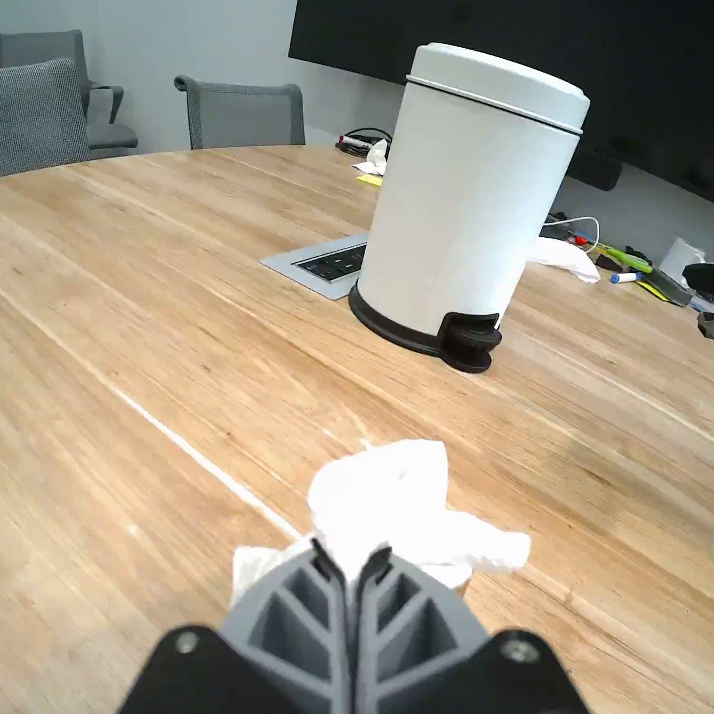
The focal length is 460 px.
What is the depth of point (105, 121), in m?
1.935
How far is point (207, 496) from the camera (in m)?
0.289
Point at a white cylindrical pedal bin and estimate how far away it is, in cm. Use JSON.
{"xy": [487, 128], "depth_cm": 35.1}
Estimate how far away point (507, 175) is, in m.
0.373
